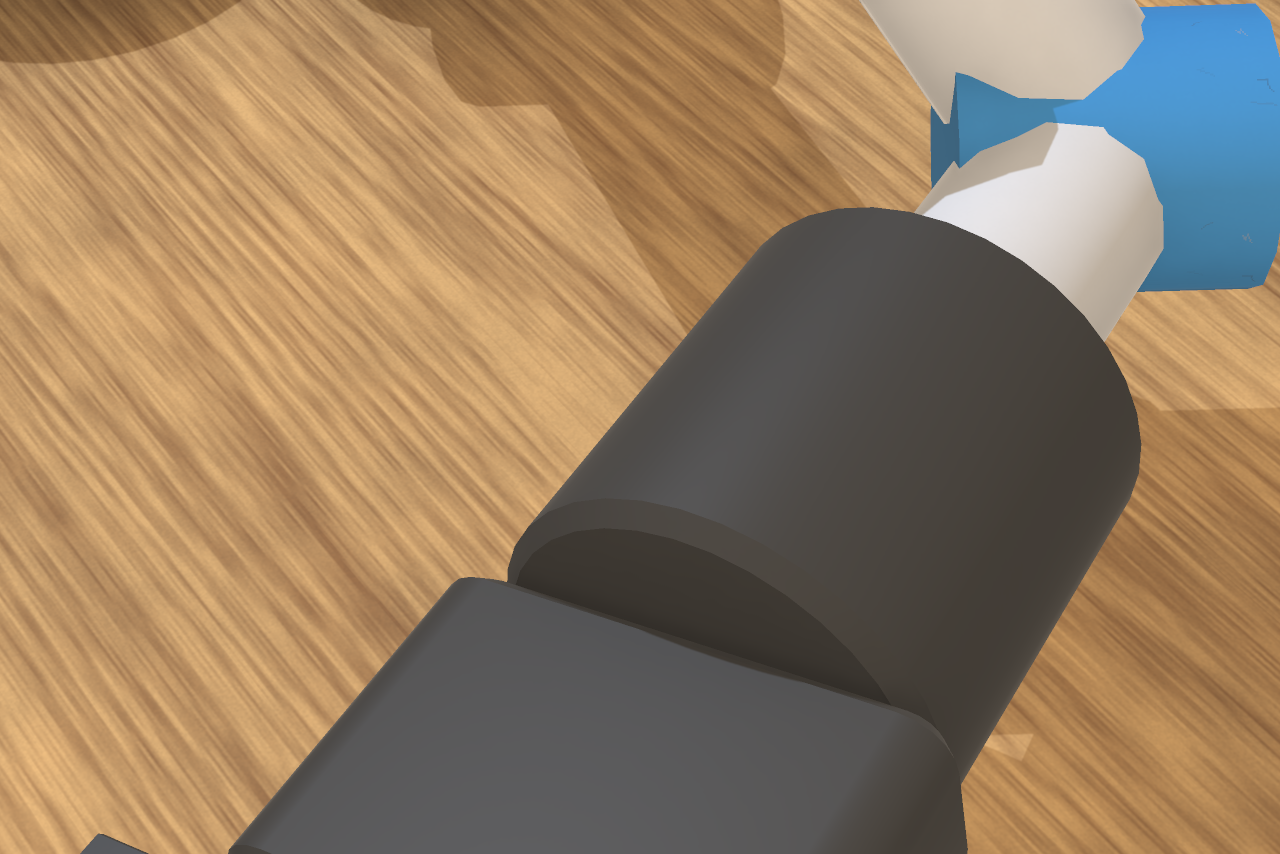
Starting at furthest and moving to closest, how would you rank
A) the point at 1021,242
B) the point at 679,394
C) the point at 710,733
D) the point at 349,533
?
the point at 349,533 > the point at 1021,242 > the point at 679,394 > the point at 710,733

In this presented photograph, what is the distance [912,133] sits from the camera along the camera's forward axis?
0.531m

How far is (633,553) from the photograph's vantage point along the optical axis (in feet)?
1.056

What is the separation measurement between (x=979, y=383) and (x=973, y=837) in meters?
0.116

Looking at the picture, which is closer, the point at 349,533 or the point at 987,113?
the point at 987,113

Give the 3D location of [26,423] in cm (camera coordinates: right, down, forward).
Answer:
(-13.2, -0.1, 48.8)

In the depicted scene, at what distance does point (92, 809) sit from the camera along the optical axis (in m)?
0.429

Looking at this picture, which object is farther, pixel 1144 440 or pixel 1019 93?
pixel 1144 440

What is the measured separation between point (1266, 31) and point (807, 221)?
10.0 cm

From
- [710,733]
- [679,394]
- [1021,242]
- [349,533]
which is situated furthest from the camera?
[349,533]

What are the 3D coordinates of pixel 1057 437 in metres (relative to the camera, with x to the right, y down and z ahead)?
(0.063, 0.002, 0.342)

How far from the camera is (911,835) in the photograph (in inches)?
11.79

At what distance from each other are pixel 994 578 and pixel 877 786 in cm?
4.3

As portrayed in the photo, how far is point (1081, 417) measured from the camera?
0.347 meters

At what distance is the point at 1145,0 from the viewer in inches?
21.89

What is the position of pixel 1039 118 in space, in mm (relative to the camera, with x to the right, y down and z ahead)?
(70, -54, 400)

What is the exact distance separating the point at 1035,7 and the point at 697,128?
0.151 meters

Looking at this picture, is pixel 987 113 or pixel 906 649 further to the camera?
pixel 987 113

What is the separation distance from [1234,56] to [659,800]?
7.24 inches

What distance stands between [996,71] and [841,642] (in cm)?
13.3

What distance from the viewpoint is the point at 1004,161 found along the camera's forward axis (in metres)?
0.394

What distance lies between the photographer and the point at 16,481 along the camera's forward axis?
479mm

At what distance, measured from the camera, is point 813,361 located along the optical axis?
13.16 inches
